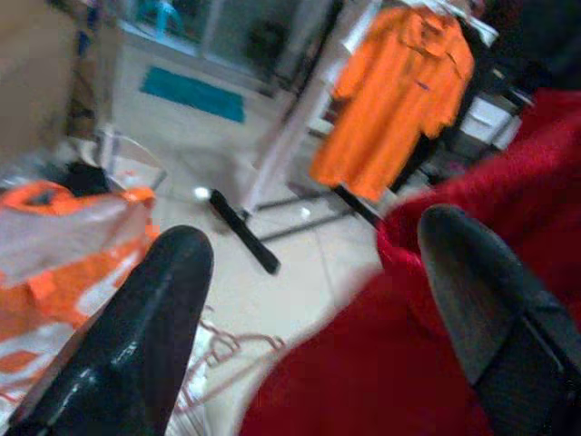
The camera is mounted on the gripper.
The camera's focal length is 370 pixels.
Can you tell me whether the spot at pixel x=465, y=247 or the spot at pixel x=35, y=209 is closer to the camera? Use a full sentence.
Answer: Between the spot at pixel x=465, y=247 and the spot at pixel x=35, y=209, the one closer to the camera is the spot at pixel x=465, y=247.
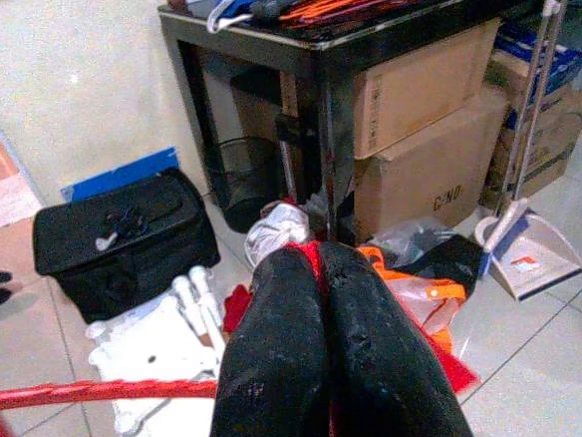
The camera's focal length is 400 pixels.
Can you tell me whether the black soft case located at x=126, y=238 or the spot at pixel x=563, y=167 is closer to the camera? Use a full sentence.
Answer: Between the black soft case located at x=126, y=238 and the spot at pixel x=563, y=167, the one closer to the camera is the black soft case located at x=126, y=238.
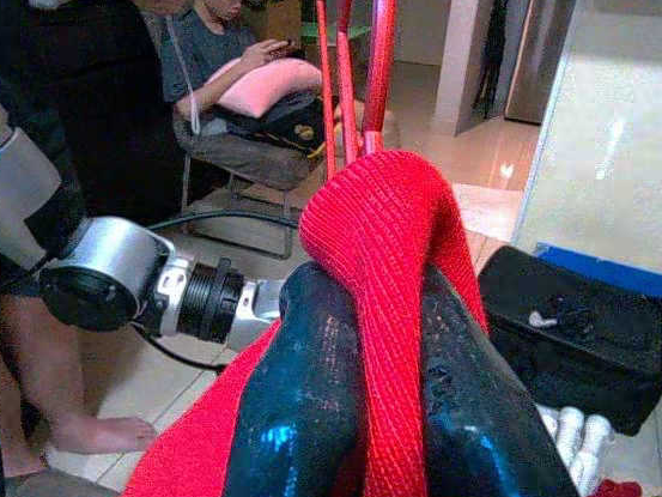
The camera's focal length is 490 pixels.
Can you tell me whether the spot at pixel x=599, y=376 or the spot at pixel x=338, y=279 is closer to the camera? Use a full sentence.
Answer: Between the spot at pixel x=599, y=376 and the spot at pixel x=338, y=279, the one closer to the camera is the spot at pixel x=338, y=279.
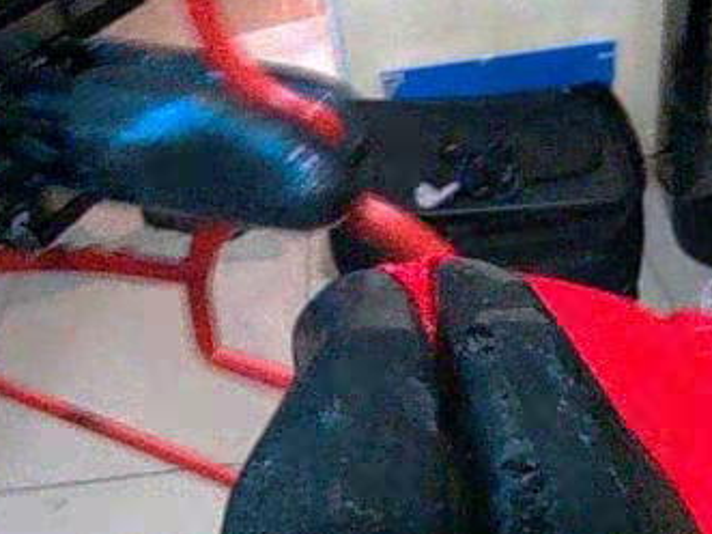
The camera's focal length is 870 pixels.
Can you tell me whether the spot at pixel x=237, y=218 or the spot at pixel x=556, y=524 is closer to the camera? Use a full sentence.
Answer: Between the spot at pixel x=237, y=218 and the spot at pixel x=556, y=524, the one closer to the camera is the spot at pixel x=556, y=524.
